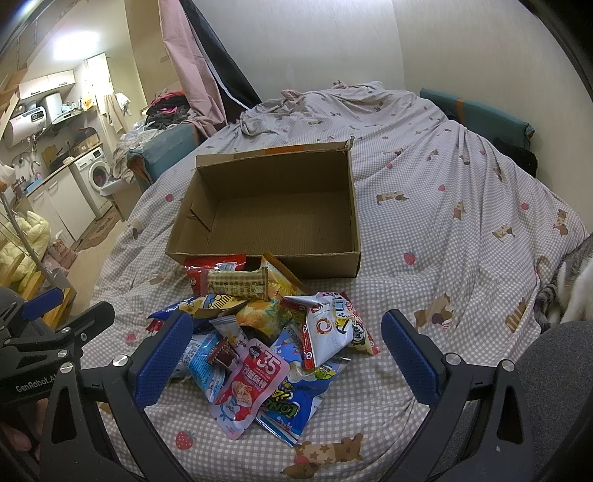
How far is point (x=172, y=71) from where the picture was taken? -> 43.1 inches
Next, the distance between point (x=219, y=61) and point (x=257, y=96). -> 14.3 inches
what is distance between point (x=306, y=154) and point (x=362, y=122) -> 36.3 inches
